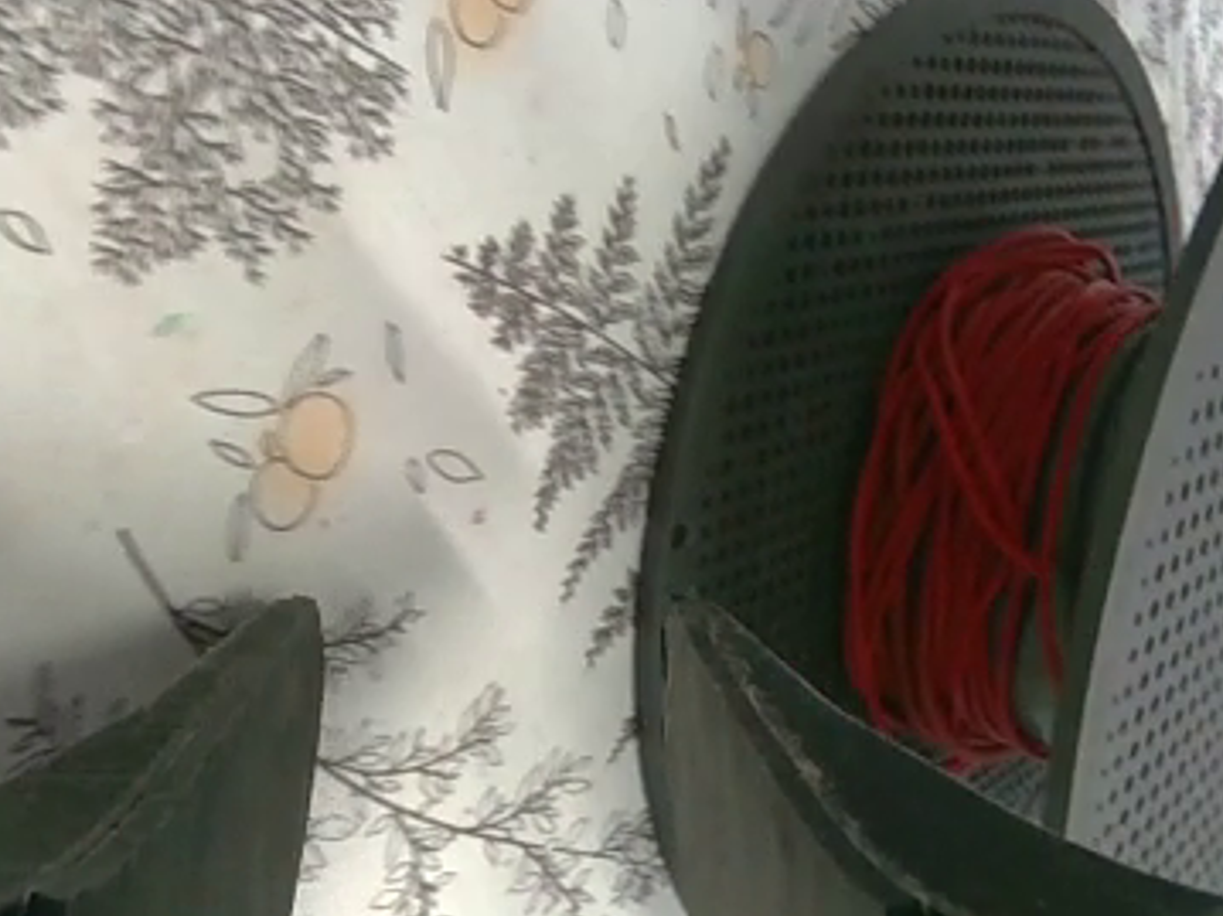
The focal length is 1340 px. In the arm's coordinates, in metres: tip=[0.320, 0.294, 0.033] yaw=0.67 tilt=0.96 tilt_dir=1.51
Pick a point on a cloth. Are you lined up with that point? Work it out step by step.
Cloth: pixel (93, 134)
Where the gripper would land, going straight down: (382, 592)
Error right in the image ≈ -0.035 m
Error up in the image ≈ 0.054 m
Image right, in the arm's axes = (cos(yaw), sin(yaw)) = (cos(0.67), sin(0.67)) = (0.784, 0.621)
Image up, in the arm's axes = (-sin(yaw), cos(yaw)) = (-0.621, 0.784)
Move = error right × image right + error up × image up = -0.035 × (0.784, 0.621) + 0.054 × (-0.621, 0.784) = (-0.061, 0.021) m
Goal = tip + move = (0.320, 0.294) + (-0.061, 0.021) = (0.259, 0.315) m
Distance to move = √((-0.061)² + 0.021²) = 0.065 m
Lined up (within 0.02 m)? 0.065 ≥ 0.02, so no
